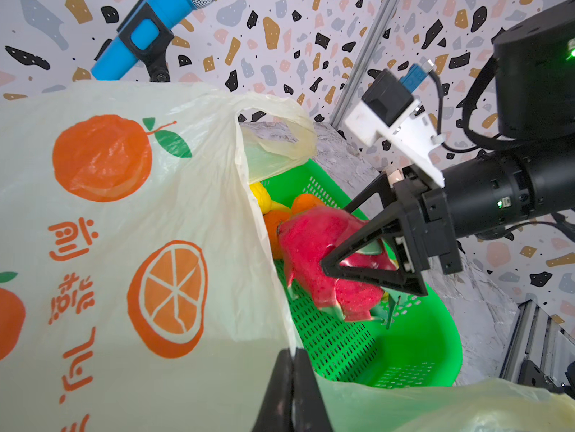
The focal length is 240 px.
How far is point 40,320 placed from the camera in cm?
14.8

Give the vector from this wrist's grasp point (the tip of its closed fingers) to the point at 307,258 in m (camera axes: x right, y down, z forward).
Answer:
(0.016, -0.019, 0.127)

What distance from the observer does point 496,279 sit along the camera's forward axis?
613 mm

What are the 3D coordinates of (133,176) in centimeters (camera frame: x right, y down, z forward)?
(-11.4, -2.7, 18.5)

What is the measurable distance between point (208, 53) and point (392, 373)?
613 millimetres

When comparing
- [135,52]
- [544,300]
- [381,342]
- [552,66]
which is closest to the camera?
[552,66]

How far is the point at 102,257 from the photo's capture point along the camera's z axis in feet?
0.541

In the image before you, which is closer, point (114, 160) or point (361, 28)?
point (114, 160)

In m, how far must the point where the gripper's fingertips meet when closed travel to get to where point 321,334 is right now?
0.249

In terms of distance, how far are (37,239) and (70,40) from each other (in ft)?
1.232

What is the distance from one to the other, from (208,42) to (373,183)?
442 millimetres

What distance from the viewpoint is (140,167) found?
0.187 metres

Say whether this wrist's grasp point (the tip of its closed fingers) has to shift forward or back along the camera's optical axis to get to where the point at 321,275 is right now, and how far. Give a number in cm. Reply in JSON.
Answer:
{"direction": "forward", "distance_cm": 12.2}

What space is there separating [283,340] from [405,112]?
0.566 feet

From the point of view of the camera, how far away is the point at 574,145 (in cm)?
15.6

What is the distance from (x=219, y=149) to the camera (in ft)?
0.604

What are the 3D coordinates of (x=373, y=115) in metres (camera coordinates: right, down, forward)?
(0.067, -0.072, 0.188)

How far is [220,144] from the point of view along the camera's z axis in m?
0.186

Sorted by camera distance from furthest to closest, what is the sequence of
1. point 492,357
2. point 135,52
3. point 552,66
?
point 492,357 → point 135,52 → point 552,66

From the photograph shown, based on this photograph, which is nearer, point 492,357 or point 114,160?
point 114,160

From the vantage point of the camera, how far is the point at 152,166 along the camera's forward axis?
0.187 meters

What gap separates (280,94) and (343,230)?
1.846ft

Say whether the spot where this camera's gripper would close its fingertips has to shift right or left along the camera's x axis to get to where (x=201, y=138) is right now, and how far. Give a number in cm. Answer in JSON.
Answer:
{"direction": "left", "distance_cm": 6.9}

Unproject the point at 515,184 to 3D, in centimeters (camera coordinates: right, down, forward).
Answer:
(16.3, -2.1, 16.6)

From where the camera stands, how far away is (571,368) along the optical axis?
1.016 feet

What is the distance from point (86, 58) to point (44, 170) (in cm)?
33.7
